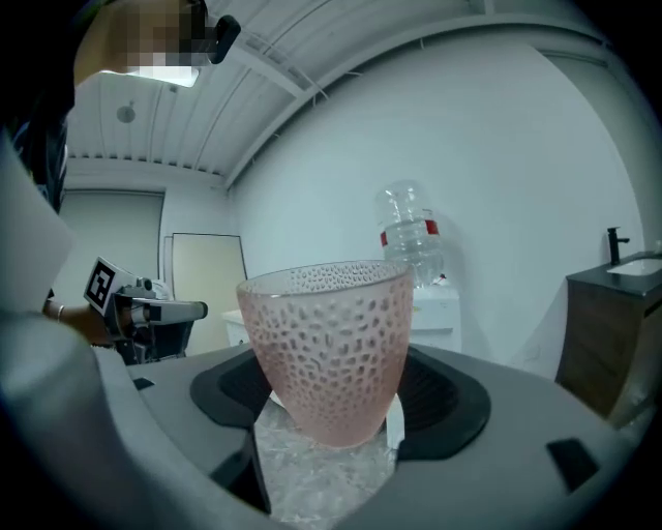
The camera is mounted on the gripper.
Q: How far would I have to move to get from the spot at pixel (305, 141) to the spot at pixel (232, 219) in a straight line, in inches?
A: 63.7 inches.
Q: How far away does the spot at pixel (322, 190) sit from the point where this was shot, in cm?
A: 115.7 centimeters.
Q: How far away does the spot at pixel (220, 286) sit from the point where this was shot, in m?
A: 1.616 meters.
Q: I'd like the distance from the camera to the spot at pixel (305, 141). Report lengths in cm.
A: 125.8 centimeters.
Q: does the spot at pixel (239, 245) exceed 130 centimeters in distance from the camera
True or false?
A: True.
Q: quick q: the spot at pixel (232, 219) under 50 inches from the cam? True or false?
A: False.
